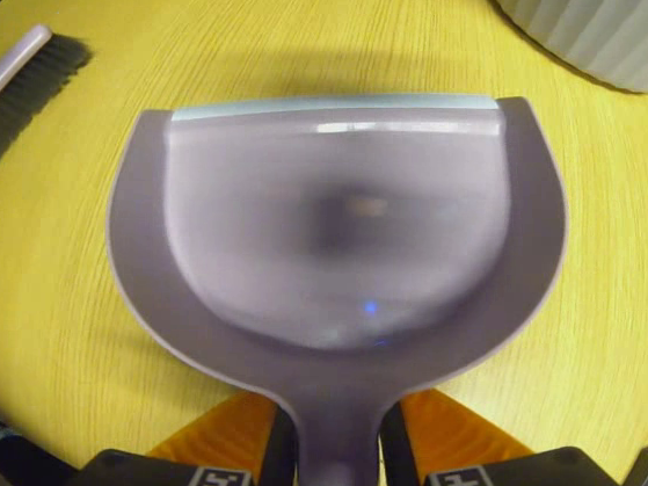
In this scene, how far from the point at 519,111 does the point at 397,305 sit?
0.121 meters

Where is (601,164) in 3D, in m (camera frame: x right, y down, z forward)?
(0.153, -0.047, 0.159)

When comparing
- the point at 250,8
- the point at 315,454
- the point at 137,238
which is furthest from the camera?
the point at 250,8

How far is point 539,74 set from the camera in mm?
175

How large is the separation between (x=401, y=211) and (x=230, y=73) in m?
0.132

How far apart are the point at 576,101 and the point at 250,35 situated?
8.19 inches

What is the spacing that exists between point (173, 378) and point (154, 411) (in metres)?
0.023

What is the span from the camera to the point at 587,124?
16.6 cm

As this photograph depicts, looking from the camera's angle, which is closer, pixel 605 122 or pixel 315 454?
pixel 315 454

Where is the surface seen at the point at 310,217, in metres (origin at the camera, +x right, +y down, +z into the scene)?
(-0.006, -0.013, 0.167)

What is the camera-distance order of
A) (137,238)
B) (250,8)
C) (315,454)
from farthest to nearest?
(250,8)
(137,238)
(315,454)

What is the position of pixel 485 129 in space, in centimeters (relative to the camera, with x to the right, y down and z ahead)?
(7.9, -6.2, 16.2)

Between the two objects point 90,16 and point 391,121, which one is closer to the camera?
point 391,121

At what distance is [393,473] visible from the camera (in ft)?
0.272

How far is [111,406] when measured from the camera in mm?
146

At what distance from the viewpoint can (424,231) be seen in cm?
16.2

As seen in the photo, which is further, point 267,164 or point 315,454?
point 267,164

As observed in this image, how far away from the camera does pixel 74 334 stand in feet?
0.513

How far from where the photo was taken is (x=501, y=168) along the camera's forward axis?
0.161 meters

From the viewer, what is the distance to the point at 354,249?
0.534 feet

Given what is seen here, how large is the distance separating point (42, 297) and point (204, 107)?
0.151 metres

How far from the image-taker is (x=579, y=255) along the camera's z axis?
150mm

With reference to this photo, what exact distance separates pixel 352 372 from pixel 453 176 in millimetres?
108
